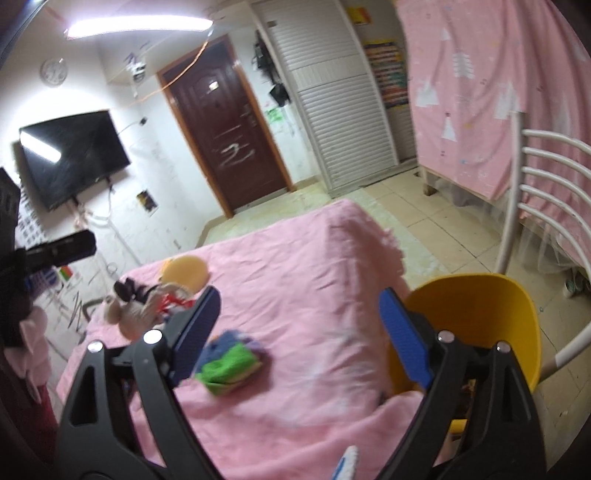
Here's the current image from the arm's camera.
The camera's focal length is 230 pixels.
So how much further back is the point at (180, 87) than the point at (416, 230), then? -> about 58 cm
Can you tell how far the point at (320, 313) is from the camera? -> about 18 cm
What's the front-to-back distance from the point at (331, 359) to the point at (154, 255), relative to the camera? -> about 139 cm
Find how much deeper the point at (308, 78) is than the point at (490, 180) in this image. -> about 72 cm
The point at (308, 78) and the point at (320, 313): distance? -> about 192 cm
